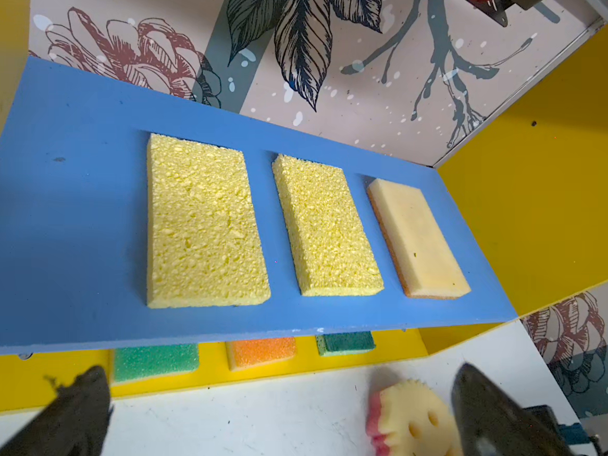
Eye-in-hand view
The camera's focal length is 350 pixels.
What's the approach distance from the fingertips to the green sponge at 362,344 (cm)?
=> 22.2
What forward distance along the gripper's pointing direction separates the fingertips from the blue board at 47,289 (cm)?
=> 8.1
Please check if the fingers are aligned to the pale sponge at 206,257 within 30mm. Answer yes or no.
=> No
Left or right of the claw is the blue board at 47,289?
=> left
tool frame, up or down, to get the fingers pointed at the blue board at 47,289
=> down
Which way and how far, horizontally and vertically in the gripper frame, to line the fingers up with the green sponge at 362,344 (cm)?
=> right by 10.1, down by 25.6
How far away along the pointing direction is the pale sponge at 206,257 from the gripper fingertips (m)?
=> 0.120
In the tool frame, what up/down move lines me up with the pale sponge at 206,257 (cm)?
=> down by 5.5
